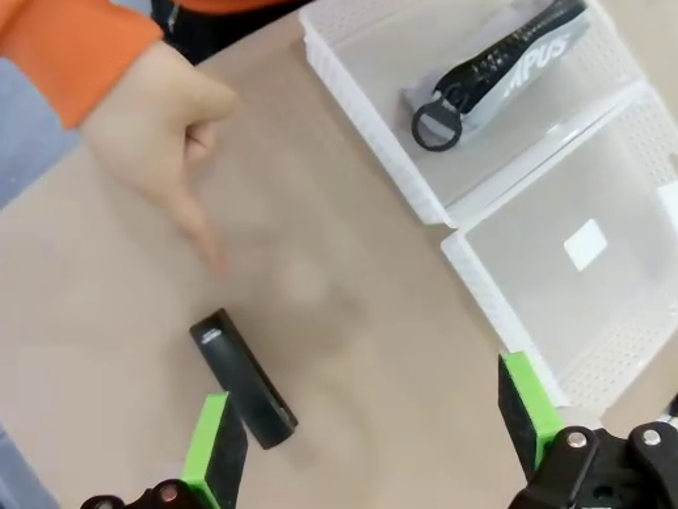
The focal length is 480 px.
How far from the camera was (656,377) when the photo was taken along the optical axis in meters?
0.45

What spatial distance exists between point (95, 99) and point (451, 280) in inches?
13.33

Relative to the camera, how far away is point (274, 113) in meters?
0.41

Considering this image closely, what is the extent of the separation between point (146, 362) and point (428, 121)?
0.31 meters

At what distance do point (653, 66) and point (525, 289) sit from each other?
34.9cm

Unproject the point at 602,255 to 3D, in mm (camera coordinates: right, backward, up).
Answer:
(295, -477, -1)

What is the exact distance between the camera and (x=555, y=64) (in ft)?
1.56

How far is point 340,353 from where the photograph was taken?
408mm

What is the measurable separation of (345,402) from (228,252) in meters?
0.16

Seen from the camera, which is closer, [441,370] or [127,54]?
[127,54]

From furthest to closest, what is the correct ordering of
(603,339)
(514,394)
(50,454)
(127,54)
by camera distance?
1. (603,339)
2. (50,454)
3. (127,54)
4. (514,394)

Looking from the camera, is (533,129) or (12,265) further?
(533,129)

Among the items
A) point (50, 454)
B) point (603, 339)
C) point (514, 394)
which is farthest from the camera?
point (603, 339)

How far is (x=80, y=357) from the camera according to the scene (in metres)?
0.34

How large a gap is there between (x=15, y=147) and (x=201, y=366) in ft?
3.47

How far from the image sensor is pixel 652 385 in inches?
17.60

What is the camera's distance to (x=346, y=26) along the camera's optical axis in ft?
1.41

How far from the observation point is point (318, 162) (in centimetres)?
41.8

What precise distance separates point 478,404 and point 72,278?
38.5 cm

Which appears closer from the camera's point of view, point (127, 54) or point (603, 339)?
point (127, 54)

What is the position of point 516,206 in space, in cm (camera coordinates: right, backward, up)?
(17.9, -45.6, 4.8)

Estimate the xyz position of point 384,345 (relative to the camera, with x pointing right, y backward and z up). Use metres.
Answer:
(0.041, -0.420, -0.082)

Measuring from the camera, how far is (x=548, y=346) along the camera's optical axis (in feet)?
1.48
